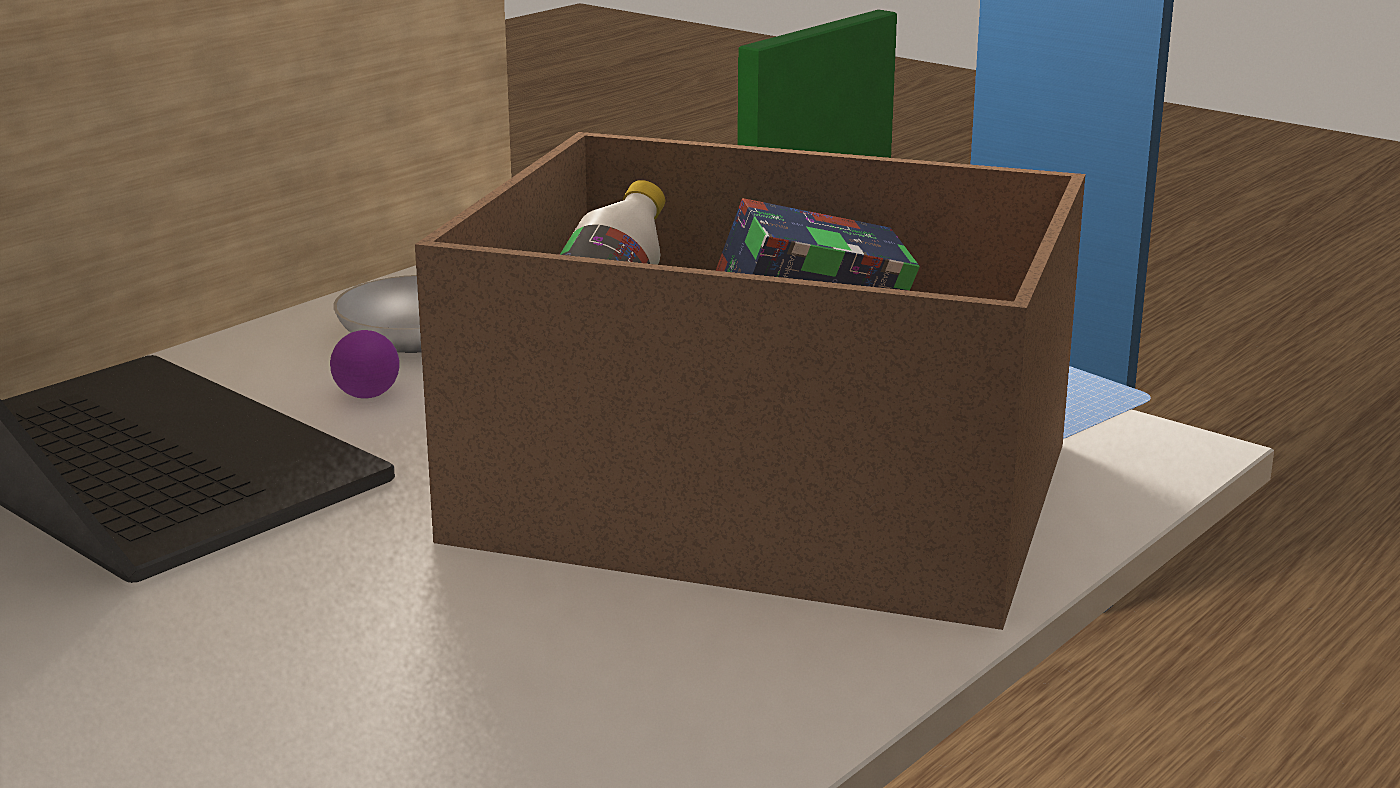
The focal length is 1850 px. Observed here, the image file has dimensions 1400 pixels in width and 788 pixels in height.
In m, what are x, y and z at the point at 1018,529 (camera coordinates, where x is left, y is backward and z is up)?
(-0.208, -1.206, -0.088)

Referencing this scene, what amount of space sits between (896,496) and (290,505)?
1.461 ft

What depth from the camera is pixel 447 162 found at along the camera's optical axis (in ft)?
6.08

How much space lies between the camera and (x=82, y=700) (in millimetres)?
1110

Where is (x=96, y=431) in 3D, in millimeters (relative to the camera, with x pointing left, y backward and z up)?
(471, -1444, -29)

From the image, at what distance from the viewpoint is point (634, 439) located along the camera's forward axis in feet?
3.99

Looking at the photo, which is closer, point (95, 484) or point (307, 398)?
point (95, 484)

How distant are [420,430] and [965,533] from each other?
50.2 cm

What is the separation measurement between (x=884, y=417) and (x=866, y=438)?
19mm

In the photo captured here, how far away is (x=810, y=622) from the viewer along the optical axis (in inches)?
47.12

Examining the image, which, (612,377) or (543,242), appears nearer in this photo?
(612,377)

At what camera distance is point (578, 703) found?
1.11 metres

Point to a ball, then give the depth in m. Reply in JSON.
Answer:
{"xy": [364, 364], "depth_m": 1.504}

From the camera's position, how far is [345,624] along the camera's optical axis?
119.4 cm

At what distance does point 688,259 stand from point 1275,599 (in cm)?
188.5

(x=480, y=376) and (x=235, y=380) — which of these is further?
(x=235, y=380)

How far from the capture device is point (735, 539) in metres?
1.22

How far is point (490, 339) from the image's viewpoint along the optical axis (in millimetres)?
1222
